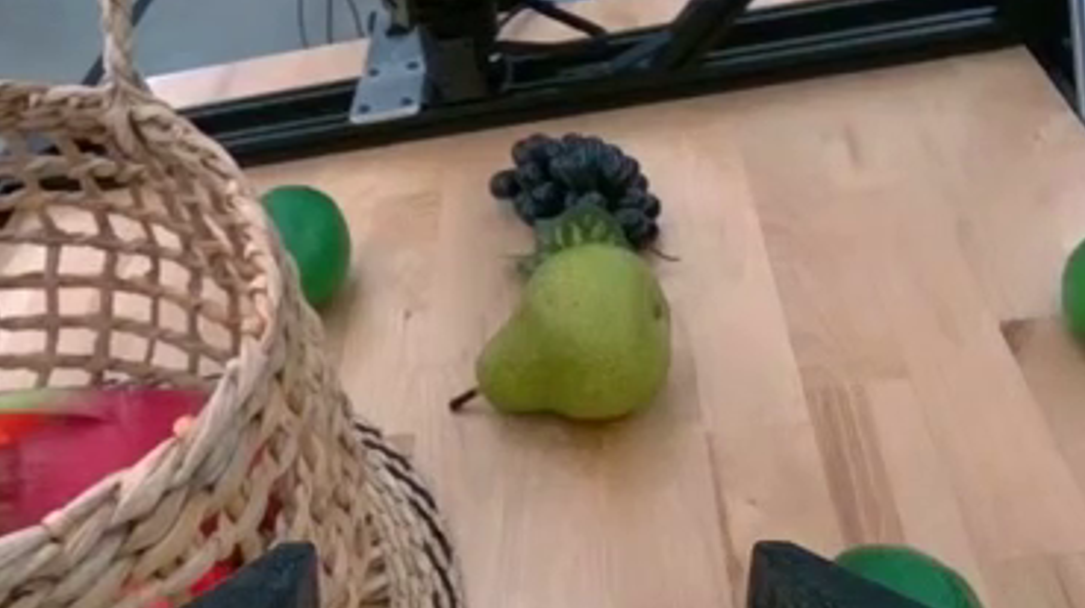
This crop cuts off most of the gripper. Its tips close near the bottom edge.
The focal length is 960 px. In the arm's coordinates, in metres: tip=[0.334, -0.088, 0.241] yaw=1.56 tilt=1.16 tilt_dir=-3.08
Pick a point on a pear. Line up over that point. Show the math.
Pear: pixel (571, 359)
Spot straight below the gripper: below the picture
Error right in the picture ≈ 0.013 m
Error up in the picture ≈ 0.258 m
Picture right, in the arm's axes = (cos(yaw), sin(yaw)) = (cos(1.56), sin(1.56)) = (0.011, 1.000)
Picture up, in the arm's axes = (-sin(yaw), cos(yaw)) = (-1.000, 0.011)
Move = error right × picture right + error up × picture up = 0.013 × (0.011, 1.000) + 0.258 × (-1.000, 0.011) = (-0.258, 0.016) m
Target = tip + move = (0.334, -0.088) + (-0.258, 0.016) = (0.076, -0.072) m
Distance to move = √((-0.258)² + 0.016²) = 0.258 m
Lined up before moving (within 0.02 m)? 0.258 ≥ 0.02, so no
